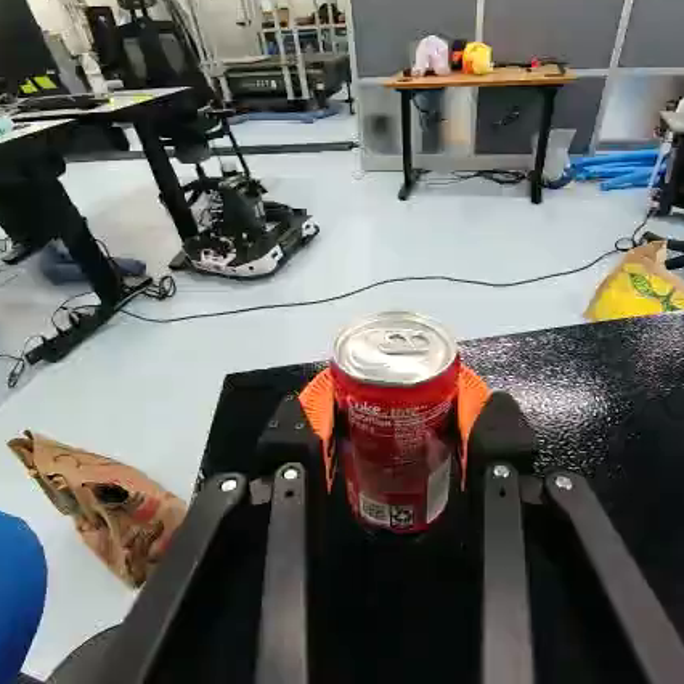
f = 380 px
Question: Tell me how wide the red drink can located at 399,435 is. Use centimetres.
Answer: 4.4 cm

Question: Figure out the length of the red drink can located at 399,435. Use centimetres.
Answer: 11.1 cm

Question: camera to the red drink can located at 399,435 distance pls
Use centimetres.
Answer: 16.5 cm

